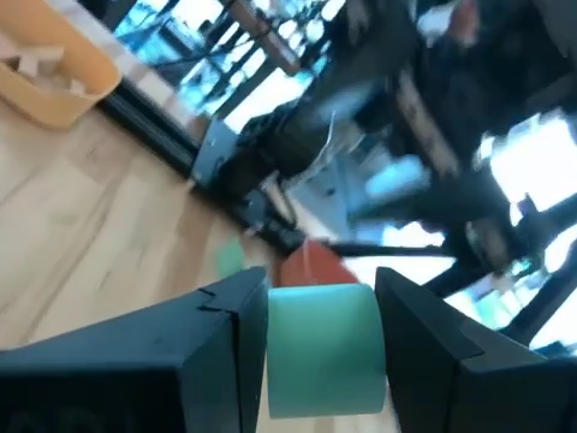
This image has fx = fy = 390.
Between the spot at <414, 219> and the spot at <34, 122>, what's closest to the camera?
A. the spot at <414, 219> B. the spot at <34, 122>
A. the spot at <414, 219>
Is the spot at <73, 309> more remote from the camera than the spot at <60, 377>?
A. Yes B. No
A. Yes
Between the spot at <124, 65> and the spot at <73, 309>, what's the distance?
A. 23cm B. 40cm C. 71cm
B. 40cm
